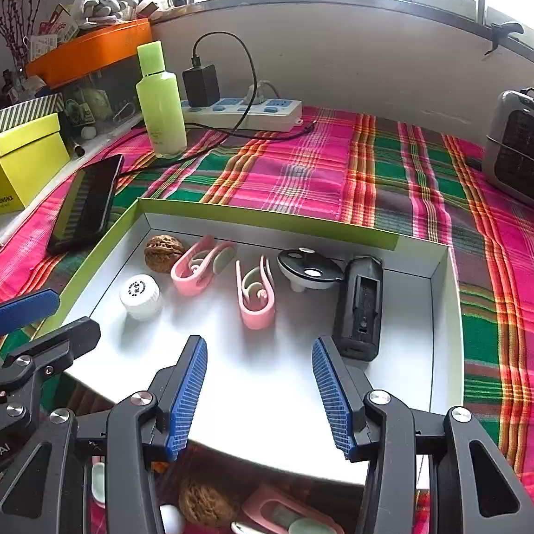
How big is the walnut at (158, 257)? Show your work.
Real size ≈ 2.8 cm
Opposite edges: (150, 268), (173, 237)
Apparent size = √((173 − 150)² + (268 − 237)²) = 39 px
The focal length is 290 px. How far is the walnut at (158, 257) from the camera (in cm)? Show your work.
Distance from the camera = focal length × real size ÷ apparent size = 290 × 2.8 ÷ 39 = 20.8 cm
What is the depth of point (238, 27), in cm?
40.0
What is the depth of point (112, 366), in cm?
16.4
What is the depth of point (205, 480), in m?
0.10
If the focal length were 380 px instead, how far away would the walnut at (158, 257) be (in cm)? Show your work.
Distance from the camera = focal length × real size ÷ apparent size = 380 × 2.8 ÷ 39 = 27.3 cm
